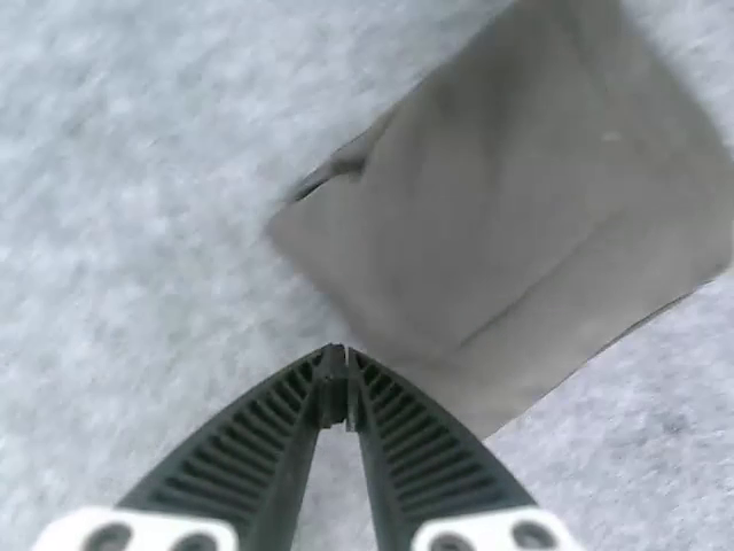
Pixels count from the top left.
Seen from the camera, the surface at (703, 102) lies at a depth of 23.4 centimeters.
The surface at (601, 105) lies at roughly 23.2 centimeters from the camera.
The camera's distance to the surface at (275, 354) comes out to 24.7 centimeters.
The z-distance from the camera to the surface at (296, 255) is 23.8 centimeters.
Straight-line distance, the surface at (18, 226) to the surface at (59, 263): 2.3 centimeters.
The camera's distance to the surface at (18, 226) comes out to 22.7 centimeters.
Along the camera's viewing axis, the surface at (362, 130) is 22.7 centimeters out.
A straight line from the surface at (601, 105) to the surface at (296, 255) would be 15.3 centimeters long.
